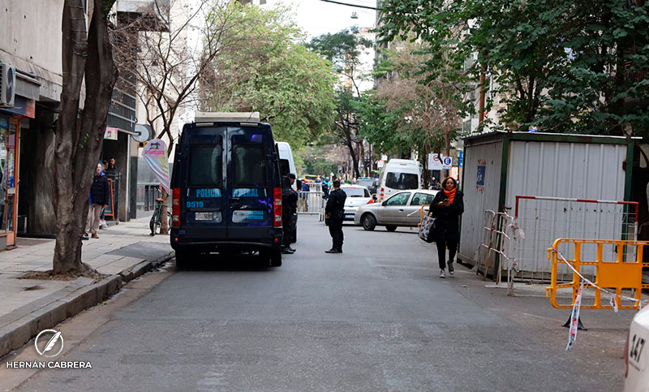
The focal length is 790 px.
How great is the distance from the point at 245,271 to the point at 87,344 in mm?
7024

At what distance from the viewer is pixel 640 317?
13.7 feet

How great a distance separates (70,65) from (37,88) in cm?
547

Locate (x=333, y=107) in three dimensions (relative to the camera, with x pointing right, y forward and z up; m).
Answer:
(0.56, 47.28, 5.32)

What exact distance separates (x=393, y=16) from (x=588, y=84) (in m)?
5.59

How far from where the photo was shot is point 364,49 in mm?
67500

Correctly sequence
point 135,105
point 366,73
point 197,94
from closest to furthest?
1. point 135,105
2. point 197,94
3. point 366,73

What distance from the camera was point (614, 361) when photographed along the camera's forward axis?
24.7 ft

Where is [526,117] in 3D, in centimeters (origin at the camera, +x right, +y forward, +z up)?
(541, 2109, 211)

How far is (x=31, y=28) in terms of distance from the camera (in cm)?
1697

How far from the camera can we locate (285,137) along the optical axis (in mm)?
47438

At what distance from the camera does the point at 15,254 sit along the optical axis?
1486cm

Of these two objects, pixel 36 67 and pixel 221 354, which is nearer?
pixel 221 354

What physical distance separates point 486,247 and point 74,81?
7994 millimetres

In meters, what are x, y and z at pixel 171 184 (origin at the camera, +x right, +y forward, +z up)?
(-2.86, 14.67, 0.21)

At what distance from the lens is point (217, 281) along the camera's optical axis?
1308 cm

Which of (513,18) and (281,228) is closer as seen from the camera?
(281,228)

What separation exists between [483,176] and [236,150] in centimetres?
492

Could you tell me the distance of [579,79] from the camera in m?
15.8

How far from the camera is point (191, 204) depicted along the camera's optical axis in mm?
14422

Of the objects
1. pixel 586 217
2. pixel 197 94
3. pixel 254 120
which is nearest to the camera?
pixel 586 217

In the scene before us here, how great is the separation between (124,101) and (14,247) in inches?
434
